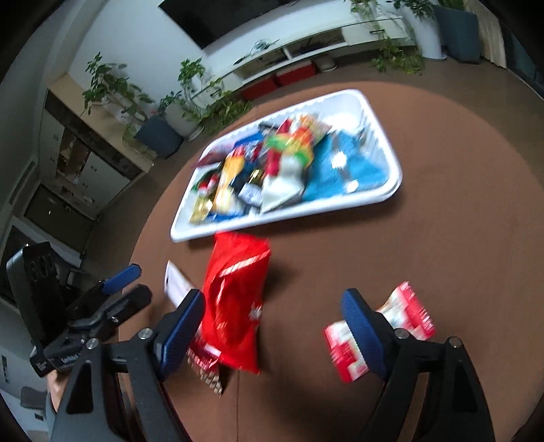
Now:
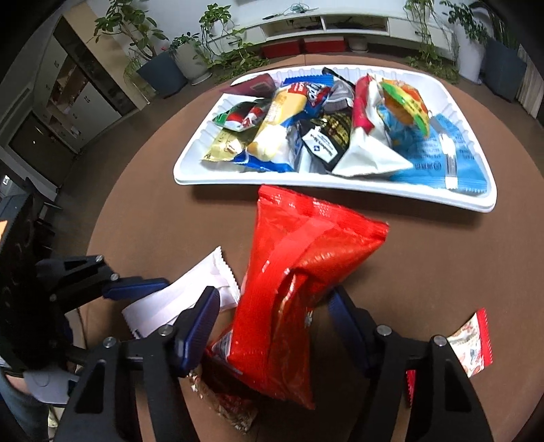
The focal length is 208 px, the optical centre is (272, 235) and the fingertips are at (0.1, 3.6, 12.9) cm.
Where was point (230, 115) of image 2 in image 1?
[200, 185]
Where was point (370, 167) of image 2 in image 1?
[277, 201]
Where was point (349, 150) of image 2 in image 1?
[262, 194]
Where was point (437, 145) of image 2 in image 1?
[329, 162]
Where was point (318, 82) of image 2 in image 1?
[255, 139]
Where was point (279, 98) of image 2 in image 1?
[226, 164]
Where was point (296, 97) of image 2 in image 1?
[236, 160]
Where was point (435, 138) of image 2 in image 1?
[327, 157]
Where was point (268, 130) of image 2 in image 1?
[221, 192]
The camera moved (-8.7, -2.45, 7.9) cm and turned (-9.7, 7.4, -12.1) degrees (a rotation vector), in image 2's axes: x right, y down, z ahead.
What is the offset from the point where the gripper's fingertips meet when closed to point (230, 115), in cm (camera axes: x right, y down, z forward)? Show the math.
Same point in image 1: (200, 185)
Lens distortion: significant, but it mostly cancels in the depth
Without the rotation = (200, 185) rotated by (9.7, -7.4, 12.1) degrees = (180, 123)
Disparity in x = 180 − 230 = -50 px
Pixels from centre = 180 − 272 = -92 px
Depth = (focal length × move right − pixels from centre × move ahead) ÷ disparity = (208 × (-8.7) − (-92) × 7.9) ÷ (-50) = (-1809.6 − (-726.8)) ÷ (-50) = -1082.8 ÷ (-50) = 21.7 cm
Right of the camera ≈ -5.1 cm
Down from the camera ≈ -14.6 cm
From the fingertips = (right, down, depth) − fingertips = (-5.1, -14.6, 21.7) − (0.1, 3.6, 12.9) = (-5.2, -18.2, 8.8) cm
If I closed now, would that point be between the fingertips? no
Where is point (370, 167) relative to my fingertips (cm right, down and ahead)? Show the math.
Same point in image 1: (277, 201)
Lens distortion: too large to triangulate
Depth by eye ≈ 13.9 cm
Right of the camera ≈ 7.4 cm
Down from the camera ≈ -5.2 cm
From the fingertips = (right, down, depth) − fingertips = (7.4, -5.2, 13.9) − (0.1, 3.6, 12.9) = (7.3, -8.8, 1.0) cm
If I closed now, would that point be between the fingertips? no
